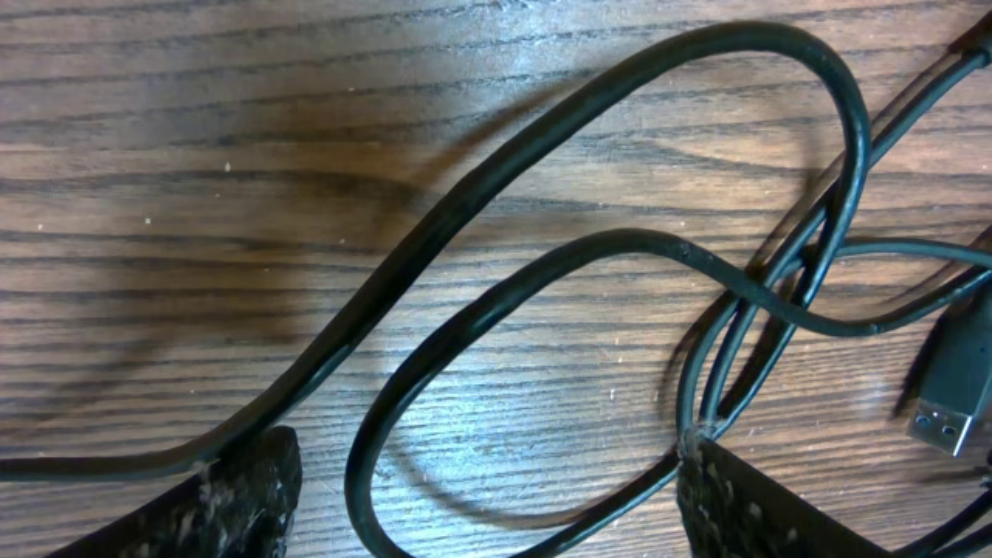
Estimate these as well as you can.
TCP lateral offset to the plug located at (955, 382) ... right by 131 millimetres
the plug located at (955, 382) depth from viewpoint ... 142 millimetres
